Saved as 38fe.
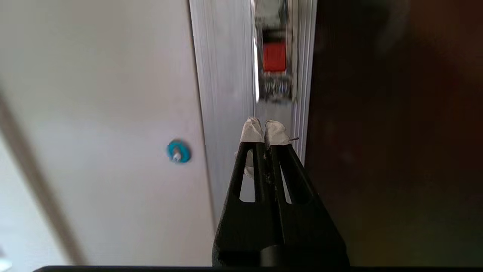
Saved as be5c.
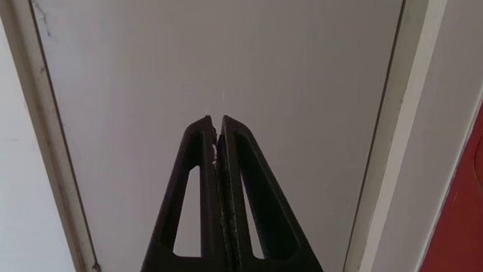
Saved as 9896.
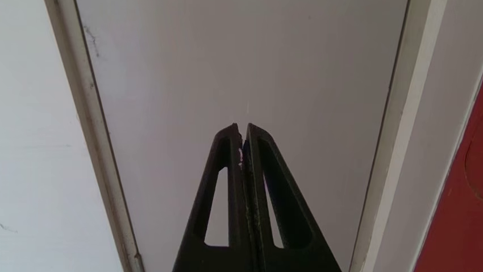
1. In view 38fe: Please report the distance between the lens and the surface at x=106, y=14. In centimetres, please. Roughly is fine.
The depth is 39 centimeters.
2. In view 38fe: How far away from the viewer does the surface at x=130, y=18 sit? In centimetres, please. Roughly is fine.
39 centimeters.
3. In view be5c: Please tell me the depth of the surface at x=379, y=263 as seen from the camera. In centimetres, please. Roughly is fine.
Somewhere near 84 centimeters.
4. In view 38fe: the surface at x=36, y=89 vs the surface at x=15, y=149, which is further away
It's the surface at x=15, y=149.
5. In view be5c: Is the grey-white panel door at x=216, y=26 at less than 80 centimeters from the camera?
Yes.
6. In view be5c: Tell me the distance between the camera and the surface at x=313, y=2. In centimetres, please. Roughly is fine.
Estimated at 60 centimeters.
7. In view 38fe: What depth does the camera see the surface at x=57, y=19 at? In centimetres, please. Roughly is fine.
Looks like 42 centimeters.
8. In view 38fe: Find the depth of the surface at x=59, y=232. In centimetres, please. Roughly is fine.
77 centimeters, roughly.
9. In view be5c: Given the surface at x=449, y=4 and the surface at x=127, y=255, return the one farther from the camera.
Looks like the surface at x=127, y=255.
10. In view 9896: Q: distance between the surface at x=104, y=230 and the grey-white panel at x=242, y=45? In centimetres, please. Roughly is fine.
Around 48 centimeters, point to point.
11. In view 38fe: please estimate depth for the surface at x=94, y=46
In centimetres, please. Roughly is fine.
The depth is 42 centimeters.
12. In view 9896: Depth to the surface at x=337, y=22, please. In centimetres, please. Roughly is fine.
Maybe 60 centimeters.
